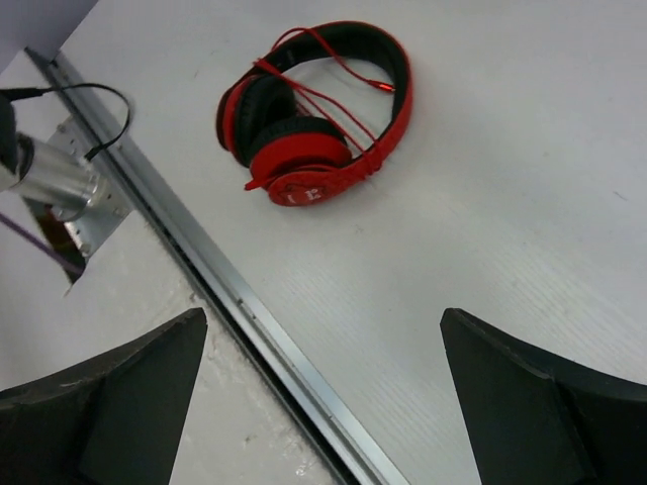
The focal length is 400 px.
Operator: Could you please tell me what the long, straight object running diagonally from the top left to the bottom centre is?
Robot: It is a metal rail.
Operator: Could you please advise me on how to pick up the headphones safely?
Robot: Grip them gently by the headband, and take care not to pull or snag the cable.
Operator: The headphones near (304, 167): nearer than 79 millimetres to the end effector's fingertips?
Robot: No.
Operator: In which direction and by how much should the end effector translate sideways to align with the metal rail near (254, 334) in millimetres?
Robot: Left by 68 millimetres.
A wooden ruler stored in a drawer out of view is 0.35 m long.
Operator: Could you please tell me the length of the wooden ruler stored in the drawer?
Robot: 0.35 m
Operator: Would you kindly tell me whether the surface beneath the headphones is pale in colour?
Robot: Yes, the surface beneath the headphones is pale.
